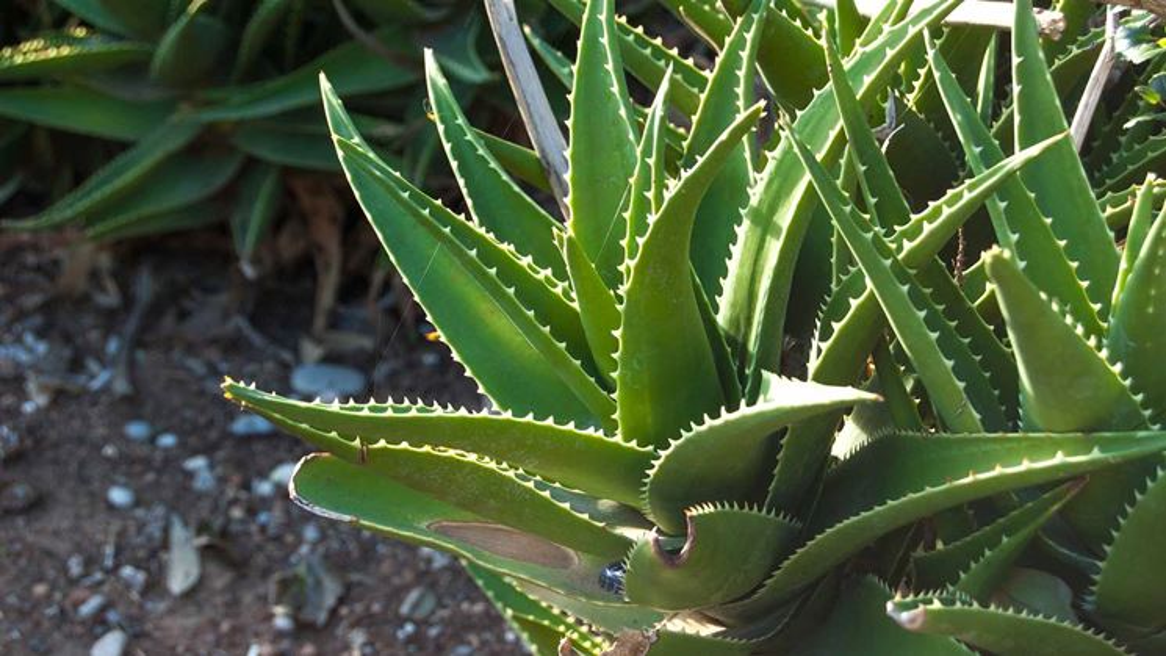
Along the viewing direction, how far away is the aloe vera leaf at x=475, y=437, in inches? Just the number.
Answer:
50.3
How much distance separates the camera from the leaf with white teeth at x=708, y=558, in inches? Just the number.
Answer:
50.3
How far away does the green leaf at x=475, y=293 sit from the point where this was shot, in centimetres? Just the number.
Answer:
140.9
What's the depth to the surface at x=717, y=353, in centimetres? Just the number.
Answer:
135.2
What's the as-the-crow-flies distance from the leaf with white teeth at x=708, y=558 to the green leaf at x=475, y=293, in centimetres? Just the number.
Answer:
23.8
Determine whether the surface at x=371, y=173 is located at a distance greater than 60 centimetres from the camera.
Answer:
Yes
